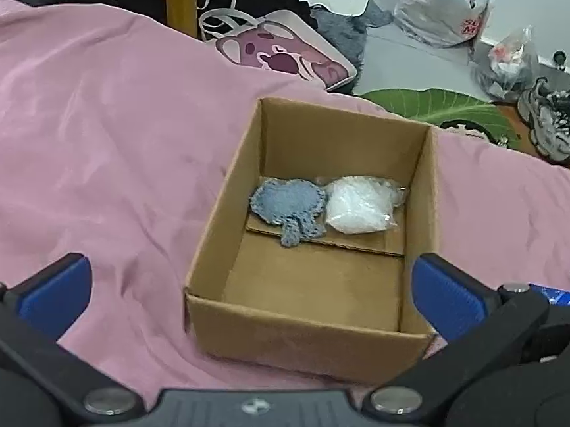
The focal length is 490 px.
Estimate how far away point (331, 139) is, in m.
0.418
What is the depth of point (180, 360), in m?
0.326
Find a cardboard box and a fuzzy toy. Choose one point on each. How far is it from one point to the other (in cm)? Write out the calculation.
Cardboard box: at (326, 306), depth ~ 36.8 cm
Fuzzy toy: at (293, 205), depth ~ 41.0 cm
Difference in the image plane ~ 7.9 cm
Depth difference = 41.0 - 36.8 = 4.2 cm
Distance = sqrt(difference in the image plane**2 + depth difference**2) = sqrt(7.9**2 + 4.2**2) = 8.9 cm
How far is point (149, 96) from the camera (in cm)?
52.6
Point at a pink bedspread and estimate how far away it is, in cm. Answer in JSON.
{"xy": [22, 137], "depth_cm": 47.9}
